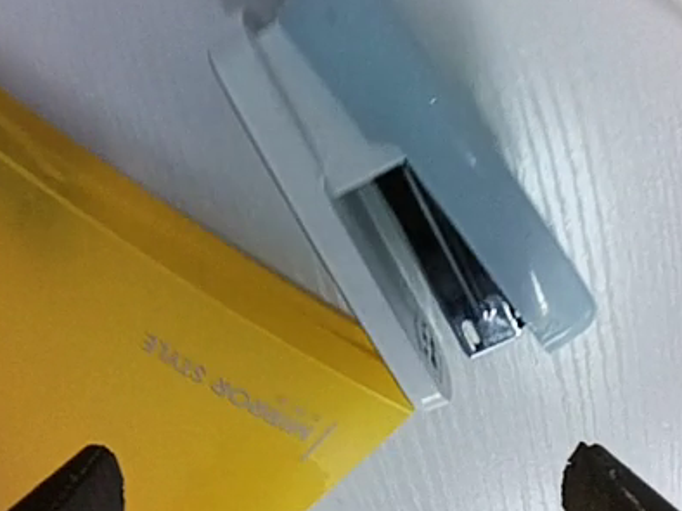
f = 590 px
Input: If the image were rotated 180 degrees in its own plane, which side of the light blue stapler at (398, 182) would the yellow notebook at (37, 349) be on, left or right?
Output: Right.
Input: In image pixels, stepping by dx = x of the yellow notebook at (37, 349) minus x of the light blue stapler at (398, 182) moves you which way, left or right?
Output: Left.
